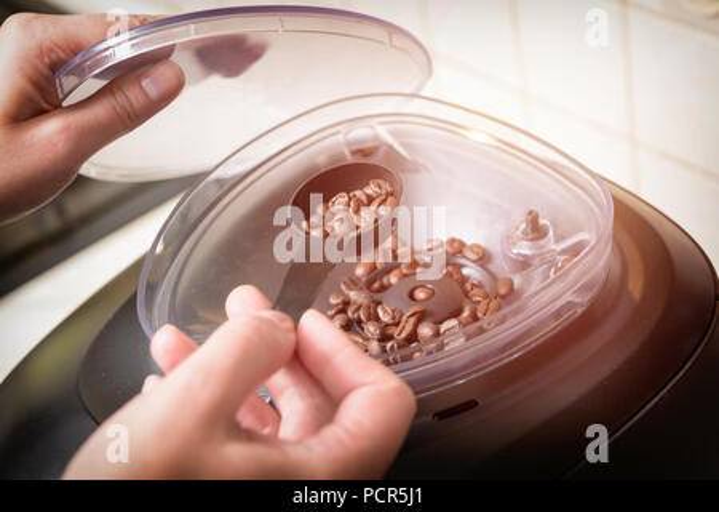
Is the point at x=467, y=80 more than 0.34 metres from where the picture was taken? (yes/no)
Yes.
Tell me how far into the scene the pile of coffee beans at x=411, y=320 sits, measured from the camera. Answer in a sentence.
I'd say 0.515 metres.
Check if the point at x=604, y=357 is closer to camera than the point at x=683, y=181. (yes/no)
Yes.
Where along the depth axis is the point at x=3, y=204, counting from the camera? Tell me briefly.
Maybe 0.562 metres.
